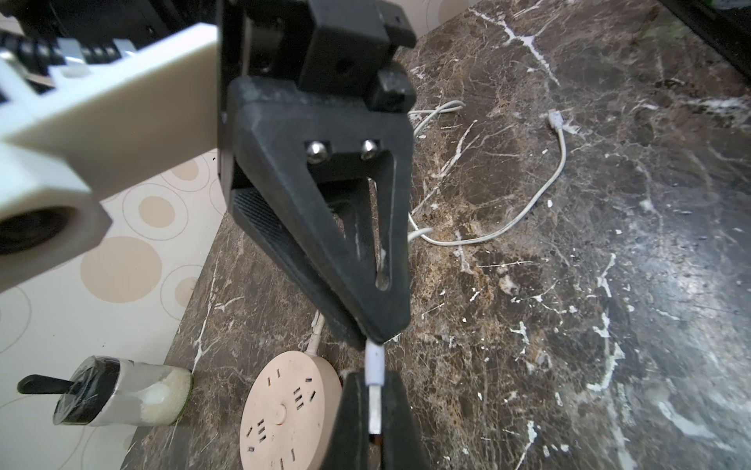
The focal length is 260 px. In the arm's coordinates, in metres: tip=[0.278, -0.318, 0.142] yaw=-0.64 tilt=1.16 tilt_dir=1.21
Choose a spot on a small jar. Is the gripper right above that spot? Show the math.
Small jar: at (126, 392)
Going straight down, the gripper lands at: (470, 406)
Error right in the picture ~ -0.367 m
Error up in the picture ~ 0.019 m
Picture right, in the arm's axes = (cos(yaw), sin(yaw)) = (cos(-0.64), sin(-0.64)) = (0.802, -0.597)
Picture up, in the arm's axes = (-sin(yaw), cos(yaw)) = (0.597, 0.802)
Move = error right * picture right + error up * picture up = -0.367 * (0.802, -0.597) + 0.019 * (0.597, 0.802) = (-0.283, 0.234) m
Goal = tip + move = (0.278, -0.318) + (-0.283, 0.234) = (-0.005, -0.084) m
Distance to move = sqrt((-0.283)**2 + 0.234**2) = 0.367 m
Lined up (within 0.02 m)? 0.367 >= 0.02, so no
